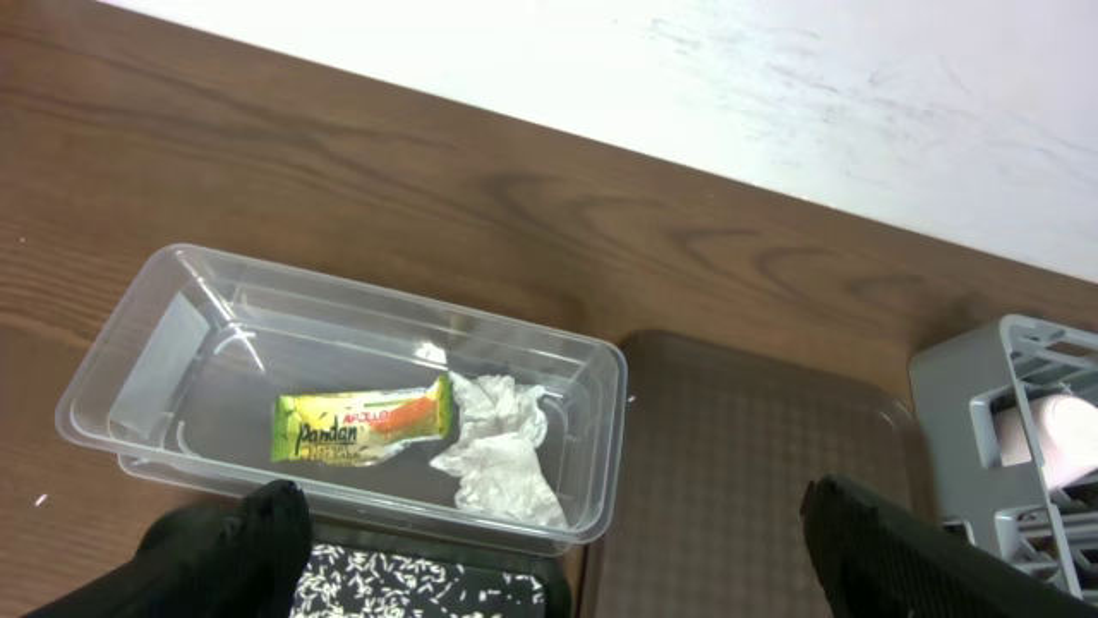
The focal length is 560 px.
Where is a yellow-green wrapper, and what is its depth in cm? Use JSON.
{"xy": [333, 428], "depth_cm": 41.0}
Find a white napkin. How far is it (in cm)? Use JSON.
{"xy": [505, 490], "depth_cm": 39.6}
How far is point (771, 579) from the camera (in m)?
0.44
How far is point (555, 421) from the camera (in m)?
0.45
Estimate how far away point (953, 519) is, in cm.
46.9
